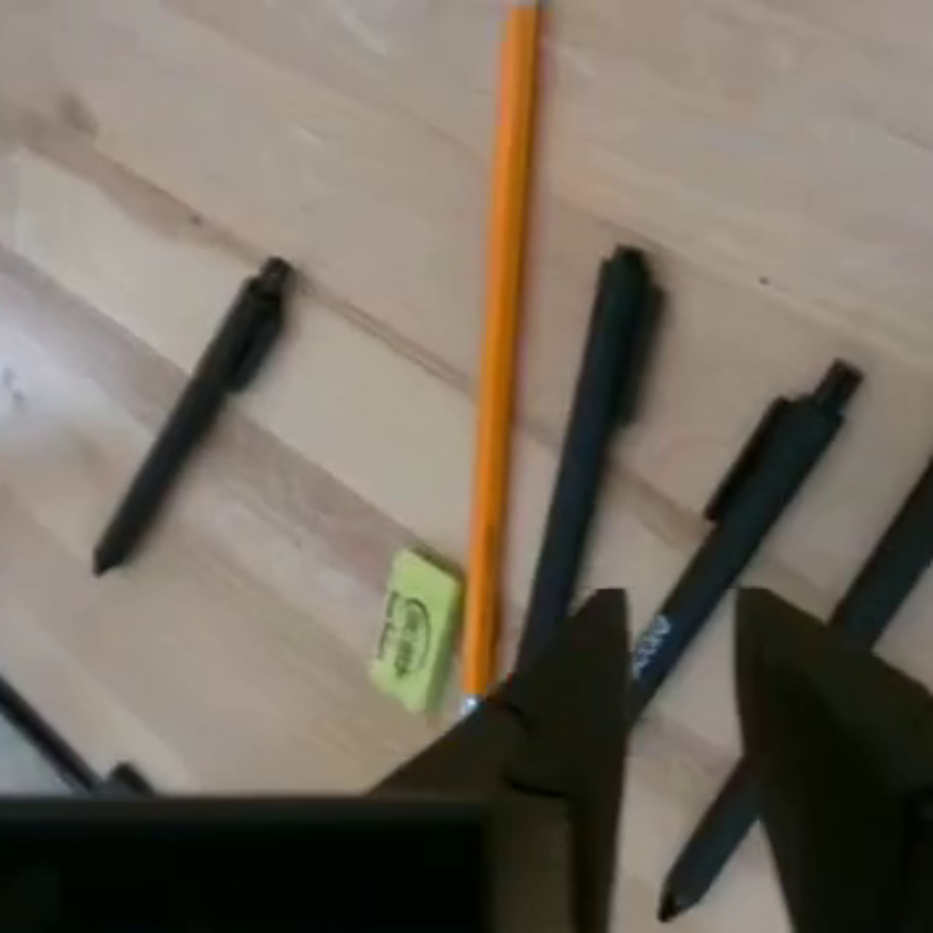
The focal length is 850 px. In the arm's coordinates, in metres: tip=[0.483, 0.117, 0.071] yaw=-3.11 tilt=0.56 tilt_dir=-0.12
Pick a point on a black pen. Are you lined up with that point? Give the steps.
Black pen: pixel (250, 329)
Spot straight below the gripper: (831, 491)
Offset right in the picture ≈ -0.153 m
Offset up in the picture ≈ 0.023 m
Picture right, in the arm's axes = (cos(yaw), sin(yaw)) = (cos(-3.11), sin(-3.11)) = (-1.000, -0.032)
Picture up, in the arm's axes = (-sin(yaw), cos(yaw)) = (0.032, -1.000)
Move = offset right · picture right + offset up · picture up = -0.153 · (-1.000, -0.032) + 0.023 · (0.032, -1.000) = (0.154, -0.018) m
New position = tip + move = (0.483, 0.117) + (0.154, -0.018) = (0.637, 0.099) m
Length of the move = √(0.154² + (-0.018)²) = 0.155 m
Lined up (within 0.02 m)? 0.155 ≥ 0.02, so no
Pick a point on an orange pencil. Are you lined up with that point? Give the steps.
Orange pencil: pixel (513, 145)
Spot straight below the gripper: (831, 491)
Offset right in the picture ≈ -0.070 m
Offset up in the picture ≈ 0.065 m
Picture right, in the arm's axes = (cos(yaw), sin(yaw)) = (cos(-3.11), sin(-3.11)) = (-1.000, -0.032)
Picture up, in the arm's axes = (-sin(yaw), cos(yaw)) = (0.032, -1.000)
Move = offset right · picture right + offset up · picture up = -0.070 · (-1.000, -0.032) + 0.065 · (0.032, -1.000) = (0.072, -0.063) m
New position = tip + move = (0.483, 0.117) + (0.072, -0.063) = (0.555, 0.054) m
Length of the move = √(0.072² + (-0.063)²) = 0.096 m
Lined up (within 0.02 m)? 0.096 ≥ 0.02, so no
